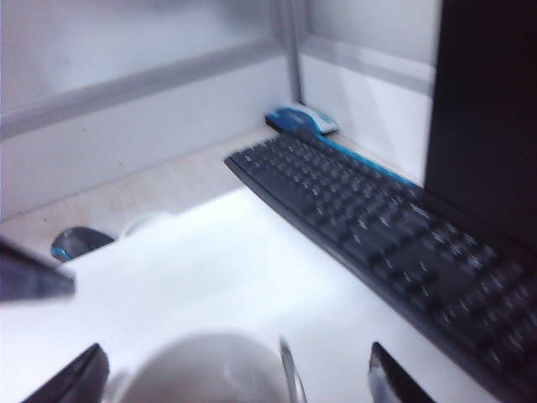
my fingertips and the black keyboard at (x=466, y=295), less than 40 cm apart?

Yep

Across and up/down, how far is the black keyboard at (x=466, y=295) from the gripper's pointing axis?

15.6 cm right; 13.8 cm down

